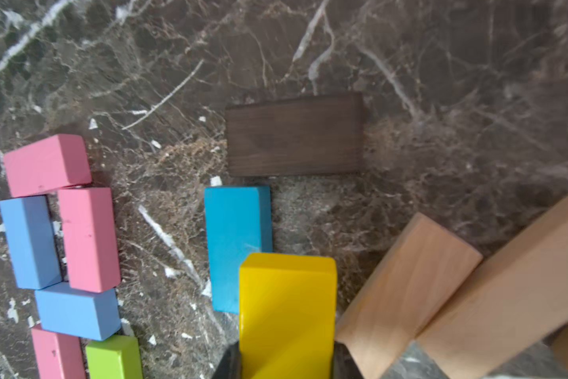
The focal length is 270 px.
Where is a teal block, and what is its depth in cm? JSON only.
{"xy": [237, 232], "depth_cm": 12.7}
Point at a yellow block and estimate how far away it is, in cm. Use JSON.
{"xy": [286, 311], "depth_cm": 8.0}
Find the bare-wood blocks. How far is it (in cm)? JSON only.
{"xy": [536, 286], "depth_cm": 9.1}
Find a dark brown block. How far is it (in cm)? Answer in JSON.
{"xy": [294, 133], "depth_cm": 11.2}
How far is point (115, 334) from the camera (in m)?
0.183
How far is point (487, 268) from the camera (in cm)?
10.1
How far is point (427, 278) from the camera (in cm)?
10.2
